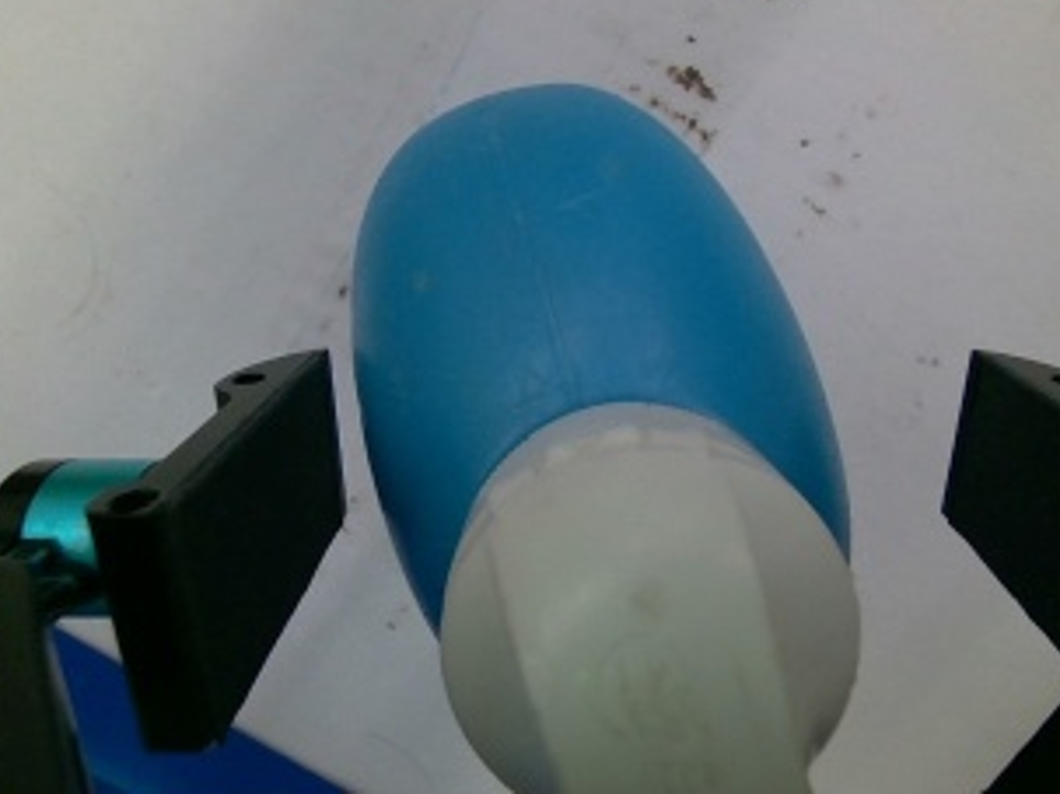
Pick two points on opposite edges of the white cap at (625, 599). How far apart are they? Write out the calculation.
True size ≈ 2.6 cm
Edge pixels: (446, 599), (855, 599)
Size in the image = 855 − 446 = 409 px
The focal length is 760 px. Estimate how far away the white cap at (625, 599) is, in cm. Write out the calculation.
Depth = focal length × true size / size in the image = 760 × 2.6 / 409 = 4.8 cm
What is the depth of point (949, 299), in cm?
24.3
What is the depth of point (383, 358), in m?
0.068
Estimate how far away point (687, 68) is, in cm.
22.7
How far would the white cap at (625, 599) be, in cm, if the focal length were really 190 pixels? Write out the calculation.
Depth = focal length × true size / size in the image = 190 × 2.6 / 409 = 1.2 cm
